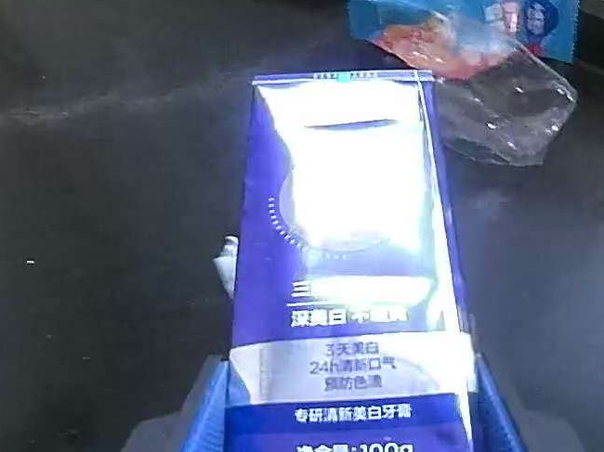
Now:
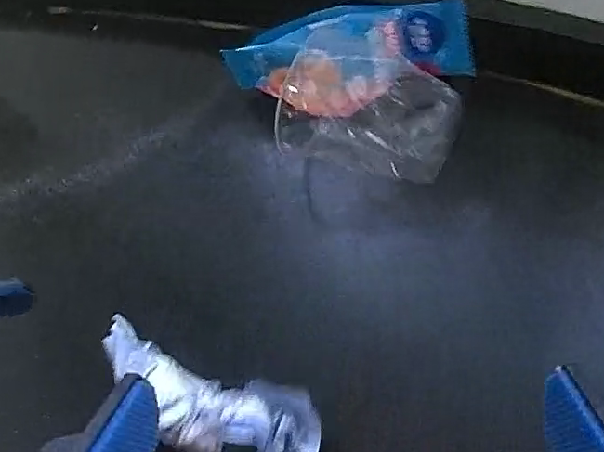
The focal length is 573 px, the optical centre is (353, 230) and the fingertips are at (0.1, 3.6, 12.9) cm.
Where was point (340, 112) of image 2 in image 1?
[452, 75]
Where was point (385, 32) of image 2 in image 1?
[506, 9]
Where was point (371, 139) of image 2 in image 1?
[477, 105]
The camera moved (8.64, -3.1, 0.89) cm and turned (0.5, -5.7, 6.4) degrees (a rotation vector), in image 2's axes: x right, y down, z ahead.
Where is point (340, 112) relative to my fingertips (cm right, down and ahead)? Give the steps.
In image 1: (452, 75)
Lens distortion: small
With the camera's turn undone = (452, 75) rotated by (-0.5, 5.7, -6.4) degrees = (493, 64)
Disparity in x = 493 − 340 = 153 px
Pixels from centre = 493 − 353 = 140 px
Depth = (focal length × move right − pixels from centre × move ahead) ÷ disparity = (573 × 8.64 − 140 × 0.89) ÷ 153 = (4950.72 − 124.6) ÷ 153 = 4826.12 ÷ 153 = 31.5 cm
Right of the camera = (x − centre x) × depth ÷ focal length = (340 − 353) × 31.5 ÷ 573 = -0.7 cm
Down from the camera = (y − centre y) × depth ÷ focal length = (112 − 230) × 31.5 ÷ 573 = -6.5 cm
Offset = (right, down, depth) − fingertips = (-0.7, -6.5, 31.5) − (0.1, 3.6, 12.9) = (-0.8, -10.1, 18.6) cm
Would closing now pinch that exact spot? no
